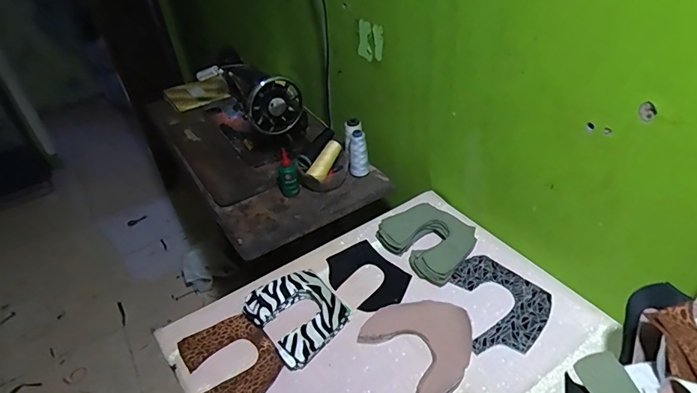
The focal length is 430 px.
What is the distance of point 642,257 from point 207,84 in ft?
4.097

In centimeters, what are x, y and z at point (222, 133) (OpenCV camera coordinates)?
(-34.9, -17.4, 119.3)

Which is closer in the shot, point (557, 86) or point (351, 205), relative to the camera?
point (557, 86)

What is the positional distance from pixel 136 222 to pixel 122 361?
80.7 centimetres

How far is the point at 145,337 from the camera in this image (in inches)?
58.54

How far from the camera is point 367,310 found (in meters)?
0.731

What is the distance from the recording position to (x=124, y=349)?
1469mm

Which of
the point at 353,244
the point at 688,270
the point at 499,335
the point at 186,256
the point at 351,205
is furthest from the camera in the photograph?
the point at 186,256

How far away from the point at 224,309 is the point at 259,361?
0.119 meters

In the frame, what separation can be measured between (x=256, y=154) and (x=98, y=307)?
112.4 centimetres

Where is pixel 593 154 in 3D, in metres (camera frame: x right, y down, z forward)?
(0.340, -0.059, 0.595)

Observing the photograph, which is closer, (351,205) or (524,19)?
(524,19)

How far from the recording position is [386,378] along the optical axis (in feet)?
2.073

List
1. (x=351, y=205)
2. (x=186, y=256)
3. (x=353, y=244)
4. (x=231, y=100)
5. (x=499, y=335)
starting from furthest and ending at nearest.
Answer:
(x=186, y=256), (x=231, y=100), (x=351, y=205), (x=353, y=244), (x=499, y=335)

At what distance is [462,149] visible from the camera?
838 millimetres

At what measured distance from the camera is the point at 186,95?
137.5 cm

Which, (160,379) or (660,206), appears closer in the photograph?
(660,206)

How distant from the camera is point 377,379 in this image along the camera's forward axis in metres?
0.632

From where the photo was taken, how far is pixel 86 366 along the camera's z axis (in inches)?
57.12

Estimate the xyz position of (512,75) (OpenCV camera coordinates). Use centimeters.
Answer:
(25.1, -18.6, 65.7)

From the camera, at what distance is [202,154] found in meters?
1.271

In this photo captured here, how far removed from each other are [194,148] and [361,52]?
585 mm

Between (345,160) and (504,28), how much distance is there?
1.578 feet
